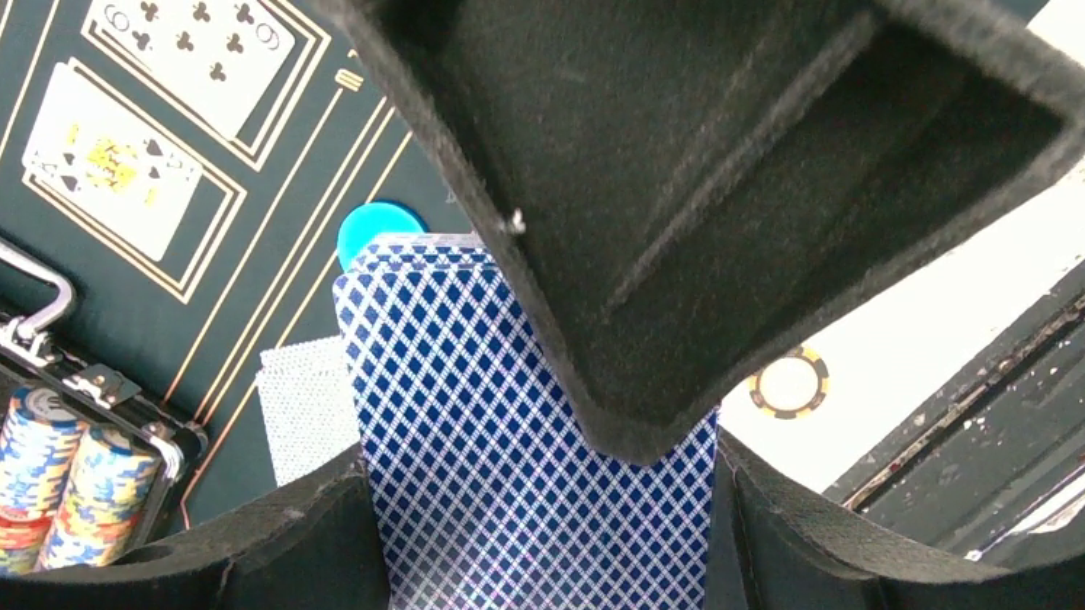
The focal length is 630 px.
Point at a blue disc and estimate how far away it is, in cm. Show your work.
Position in the image: (384, 217)
Edges: (337, 246), (410, 210)
Span in pixels = sqrt((410 - 337)^2 + (246 - 210)^2) = 81 px
True span ≈ 4.4 cm
Depth = focal length * true span / span in pixels = 630 * 4.4 / 81 = 34.2 cm
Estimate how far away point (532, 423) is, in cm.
11.0
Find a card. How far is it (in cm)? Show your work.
Position in the image: (105, 160)
Edges: (39, 113), (182, 214)
Span in pixels = sqrt((182 - 39)^2 + (214 - 113)^2) = 175 px
True span ≈ 8.9 cm
Depth = focal length * true span / span in pixels = 630 * 8.9 / 175 = 32.0 cm
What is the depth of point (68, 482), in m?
0.348
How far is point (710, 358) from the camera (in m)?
0.088
